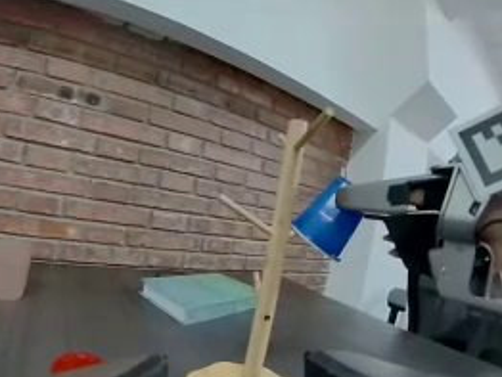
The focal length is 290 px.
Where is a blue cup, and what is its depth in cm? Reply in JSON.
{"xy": [324, 217], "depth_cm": 28.9}
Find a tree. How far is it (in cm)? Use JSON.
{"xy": [269, 289], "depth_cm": 30.4}
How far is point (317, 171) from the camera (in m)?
1.17
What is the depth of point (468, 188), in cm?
18.5
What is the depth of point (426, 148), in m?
1.30
